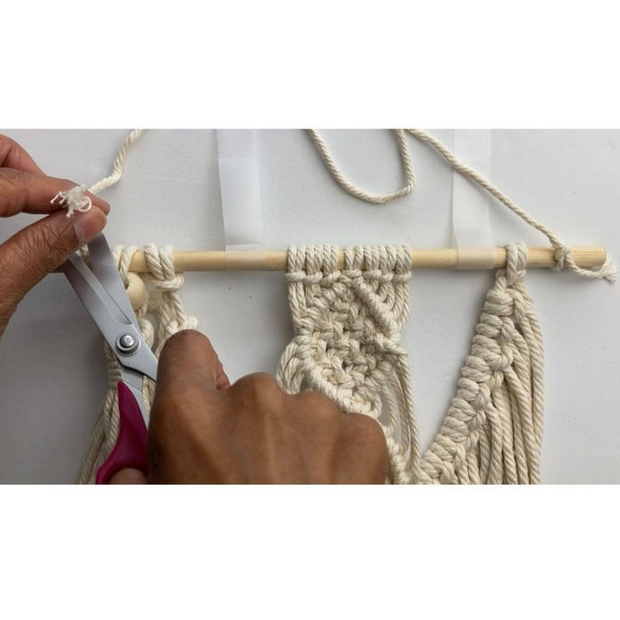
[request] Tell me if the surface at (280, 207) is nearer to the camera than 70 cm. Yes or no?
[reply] yes
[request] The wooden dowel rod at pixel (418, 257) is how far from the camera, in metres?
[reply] approx. 0.365 m
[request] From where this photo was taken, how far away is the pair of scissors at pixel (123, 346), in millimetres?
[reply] approx. 343 mm
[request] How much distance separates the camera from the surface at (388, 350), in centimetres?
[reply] approx. 36.4 cm
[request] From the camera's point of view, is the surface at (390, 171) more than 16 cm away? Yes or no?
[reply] yes
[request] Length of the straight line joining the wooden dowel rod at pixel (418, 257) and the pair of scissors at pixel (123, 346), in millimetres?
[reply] approx. 128 mm
